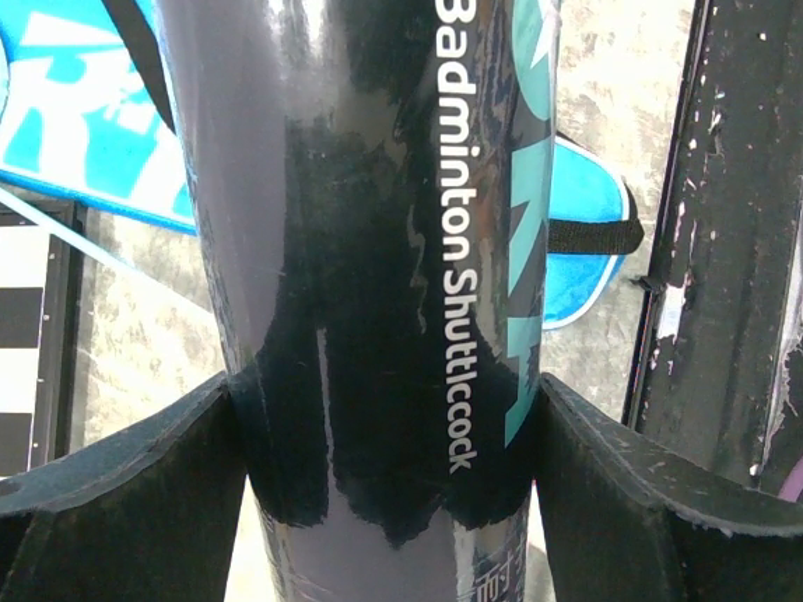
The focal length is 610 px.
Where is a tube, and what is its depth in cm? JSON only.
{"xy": [363, 80], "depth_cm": 8.0}
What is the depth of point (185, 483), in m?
0.097
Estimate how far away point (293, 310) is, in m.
0.096
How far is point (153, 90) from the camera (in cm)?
36.2
